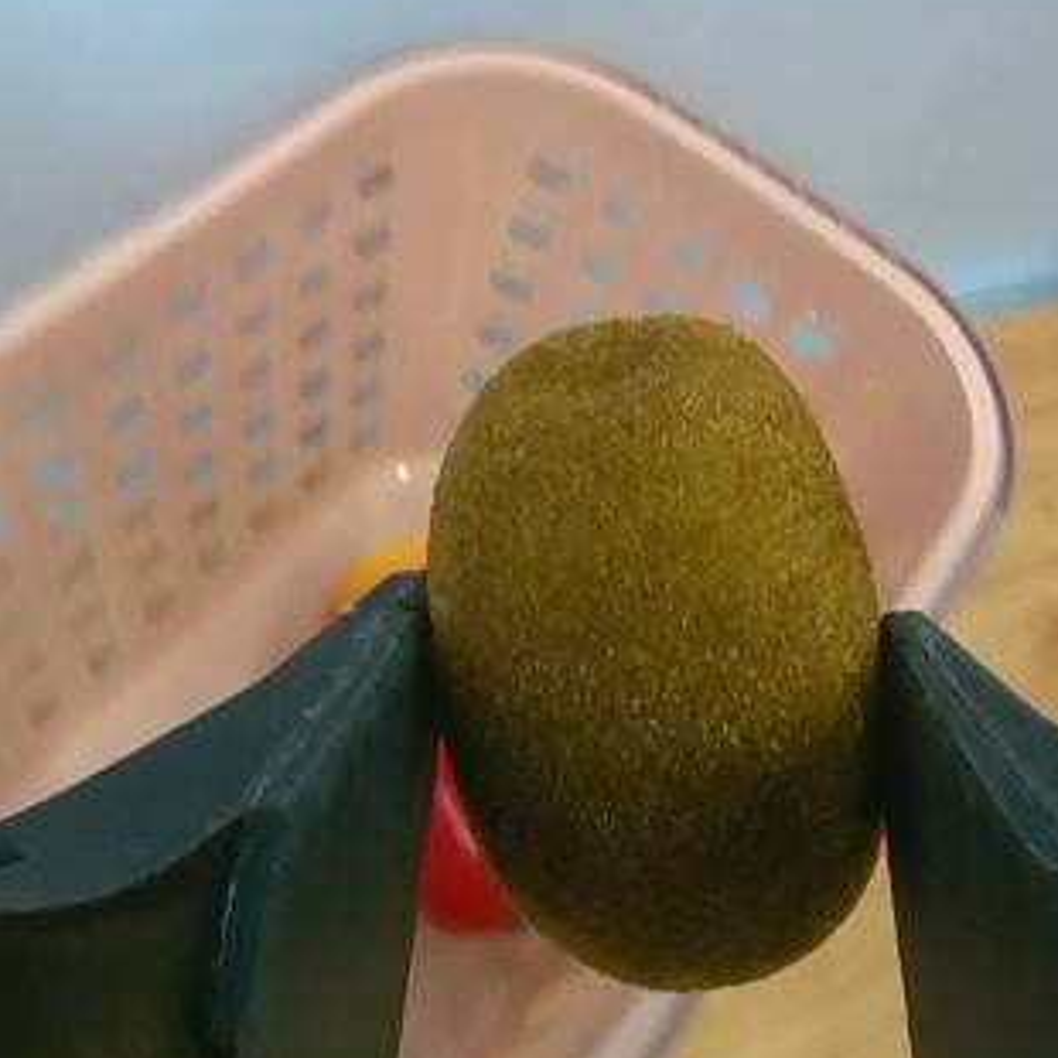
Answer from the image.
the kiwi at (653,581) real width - 43 mm
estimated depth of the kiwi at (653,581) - 122 mm
